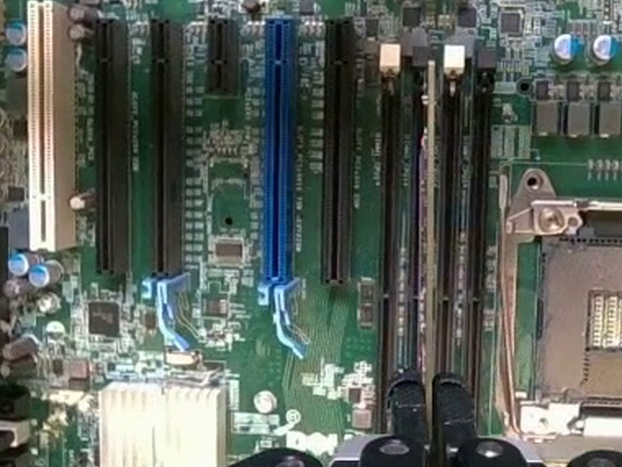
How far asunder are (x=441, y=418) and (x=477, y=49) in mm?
133

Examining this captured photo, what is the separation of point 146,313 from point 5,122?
0.287 feet

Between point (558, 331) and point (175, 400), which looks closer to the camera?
point (558, 331)

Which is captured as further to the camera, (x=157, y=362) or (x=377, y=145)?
(x=157, y=362)

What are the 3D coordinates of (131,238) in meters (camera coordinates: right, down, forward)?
(-0.064, 0.002, 0.239)

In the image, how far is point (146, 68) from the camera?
0.235 m

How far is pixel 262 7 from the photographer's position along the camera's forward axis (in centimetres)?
22.5

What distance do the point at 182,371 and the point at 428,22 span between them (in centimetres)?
15.4

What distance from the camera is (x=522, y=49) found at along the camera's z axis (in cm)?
21.1

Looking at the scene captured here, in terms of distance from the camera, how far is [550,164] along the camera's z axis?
0.700 feet

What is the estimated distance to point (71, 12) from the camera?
22.6cm

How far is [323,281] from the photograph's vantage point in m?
0.224

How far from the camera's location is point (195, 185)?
0.237m

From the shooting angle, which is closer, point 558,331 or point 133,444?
point 558,331

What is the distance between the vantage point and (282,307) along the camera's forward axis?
22.1 cm

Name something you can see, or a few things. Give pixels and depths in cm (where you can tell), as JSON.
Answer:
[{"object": "empty processor socket", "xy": [612, 321], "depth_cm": 21.4}, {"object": "ram", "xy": [428, 215]}, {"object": "motherboard", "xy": [223, 148], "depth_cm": 23.3}]

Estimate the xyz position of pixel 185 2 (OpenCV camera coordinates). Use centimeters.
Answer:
(-4.4, -8.2, 23.0)

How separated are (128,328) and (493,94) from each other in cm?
15.7
